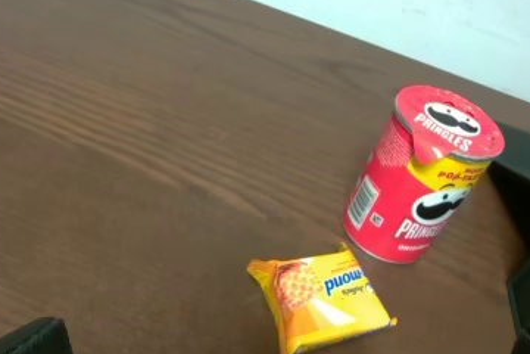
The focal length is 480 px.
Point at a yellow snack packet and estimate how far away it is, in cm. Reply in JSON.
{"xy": [329, 309], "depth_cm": 25.7}
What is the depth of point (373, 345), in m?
0.278
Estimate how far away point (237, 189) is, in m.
0.342
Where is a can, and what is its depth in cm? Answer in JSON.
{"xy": [439, 145], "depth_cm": 27.1}
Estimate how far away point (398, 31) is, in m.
0.597
